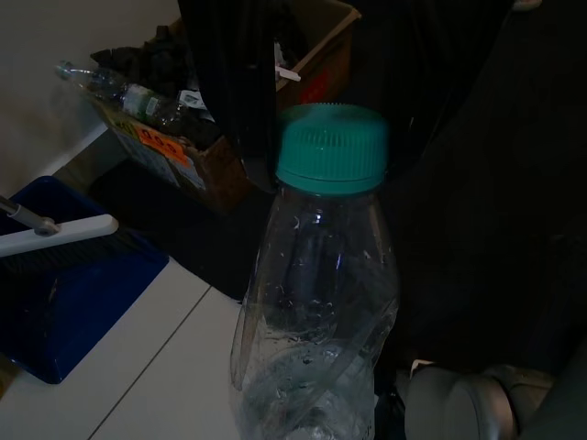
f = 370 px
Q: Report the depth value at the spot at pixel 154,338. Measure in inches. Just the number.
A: 24.2
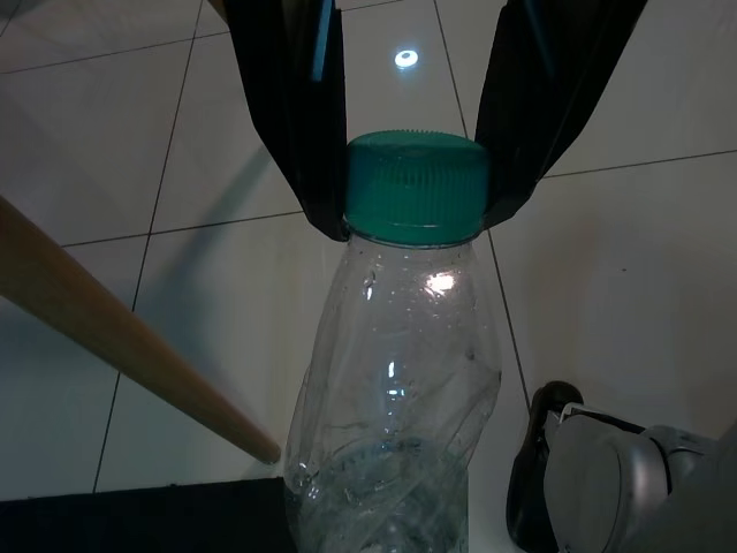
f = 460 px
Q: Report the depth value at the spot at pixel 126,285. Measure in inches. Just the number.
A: 28.2
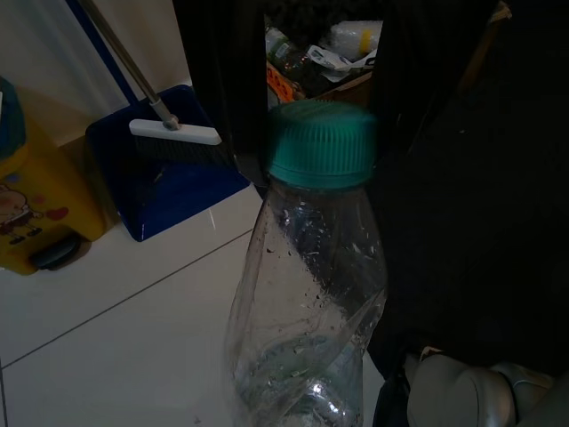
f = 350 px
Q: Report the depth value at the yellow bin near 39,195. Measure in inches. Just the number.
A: 22.3
